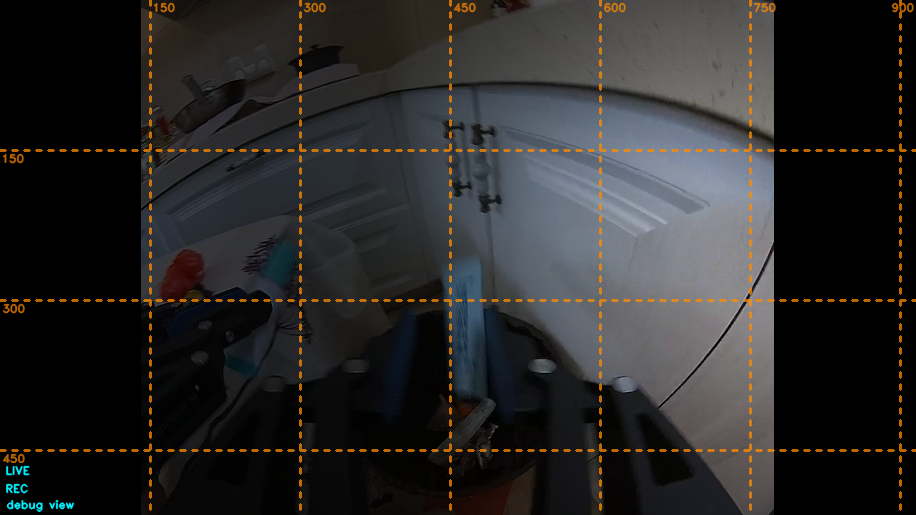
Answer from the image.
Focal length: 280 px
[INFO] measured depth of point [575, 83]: 14 cm.
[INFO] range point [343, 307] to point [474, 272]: 37 cm.
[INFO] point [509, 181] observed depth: 32 cm.
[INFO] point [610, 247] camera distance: 21 cm.
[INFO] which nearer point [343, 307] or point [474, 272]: Point [474, 272].
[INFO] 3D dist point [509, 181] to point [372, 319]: 36 cm.
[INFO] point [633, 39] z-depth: 8 cm.
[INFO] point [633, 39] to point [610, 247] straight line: 16 cm.
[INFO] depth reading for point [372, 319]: 51 cm.
